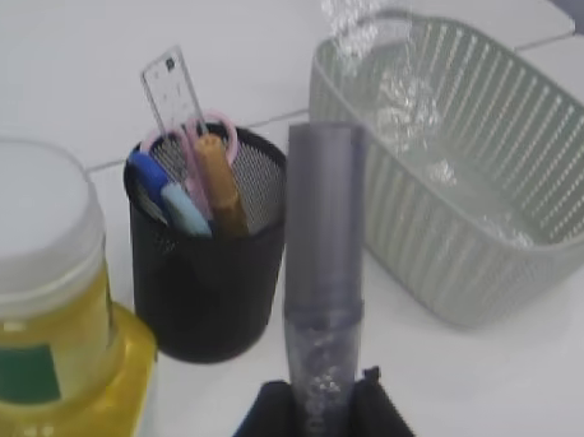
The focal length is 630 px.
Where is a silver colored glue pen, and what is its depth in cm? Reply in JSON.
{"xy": [328, 150], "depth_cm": 9.5}
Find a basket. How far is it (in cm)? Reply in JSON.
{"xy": [501, 182], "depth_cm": 47.8}
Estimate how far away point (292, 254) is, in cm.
10.0
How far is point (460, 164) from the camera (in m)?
0.493
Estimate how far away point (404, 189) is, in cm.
35.1
